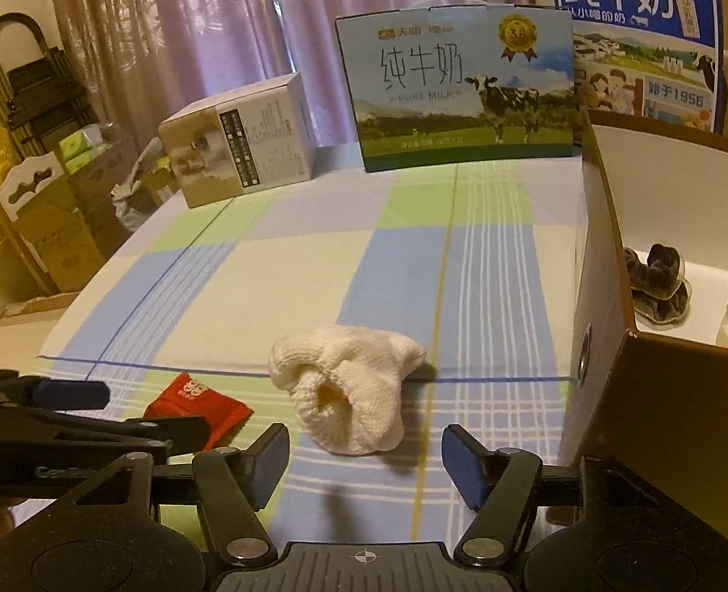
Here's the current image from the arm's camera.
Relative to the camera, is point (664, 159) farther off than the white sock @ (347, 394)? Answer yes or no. yes
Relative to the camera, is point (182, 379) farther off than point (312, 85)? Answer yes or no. no
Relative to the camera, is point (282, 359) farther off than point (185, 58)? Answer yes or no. no
